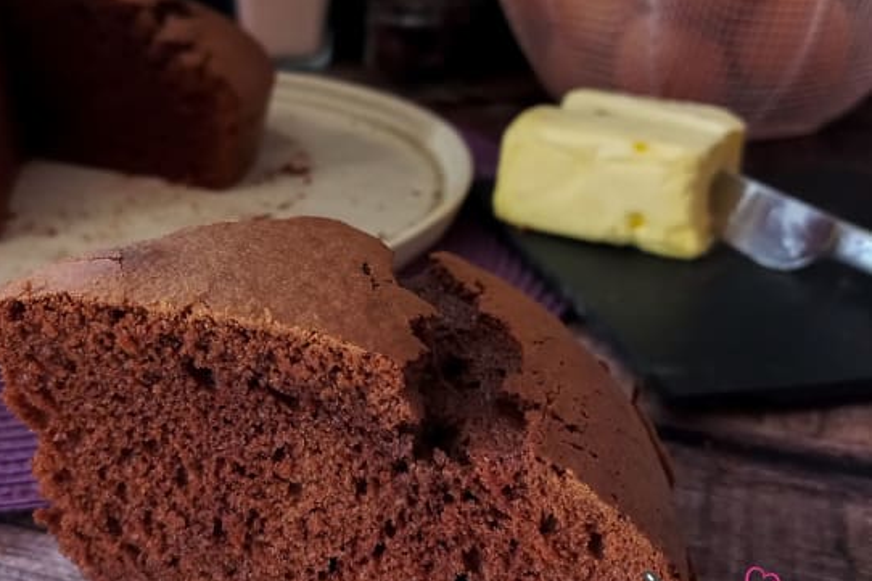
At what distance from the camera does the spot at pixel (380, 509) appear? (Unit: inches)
15.3 inches
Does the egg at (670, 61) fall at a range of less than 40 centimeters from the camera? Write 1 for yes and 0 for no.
0
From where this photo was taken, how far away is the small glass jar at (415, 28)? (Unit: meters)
0.757 meters
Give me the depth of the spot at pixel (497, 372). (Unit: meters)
0.395 meters
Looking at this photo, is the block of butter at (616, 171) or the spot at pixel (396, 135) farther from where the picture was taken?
the spot at pixel (396, 135)
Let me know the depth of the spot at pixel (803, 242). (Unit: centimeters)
52.9 centimeters
